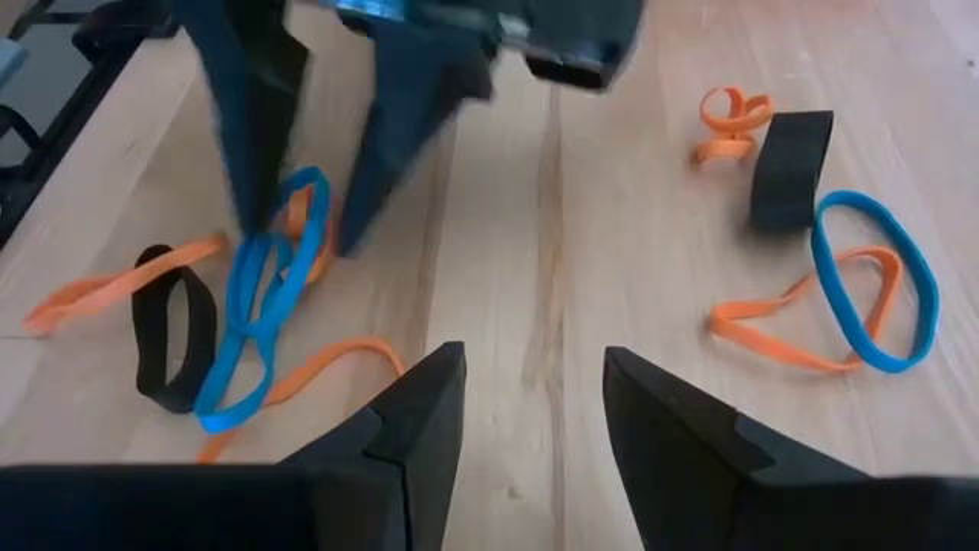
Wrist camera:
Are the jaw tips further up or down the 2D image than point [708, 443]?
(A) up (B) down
A

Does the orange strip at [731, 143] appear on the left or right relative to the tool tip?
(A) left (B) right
B

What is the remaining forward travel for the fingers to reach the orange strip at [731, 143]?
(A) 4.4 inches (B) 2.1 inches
A

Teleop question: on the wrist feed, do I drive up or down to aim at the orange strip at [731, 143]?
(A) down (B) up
B

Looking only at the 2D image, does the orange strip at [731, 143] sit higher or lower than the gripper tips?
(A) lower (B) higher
B

